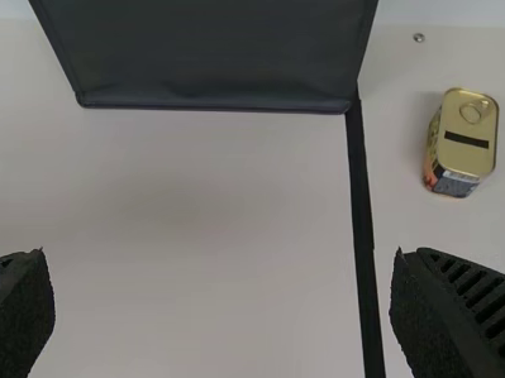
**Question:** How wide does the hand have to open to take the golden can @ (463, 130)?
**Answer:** ~0.061 m

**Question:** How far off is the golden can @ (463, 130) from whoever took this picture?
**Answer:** ~0.475 m

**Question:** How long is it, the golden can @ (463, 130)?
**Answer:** ~0.108 m

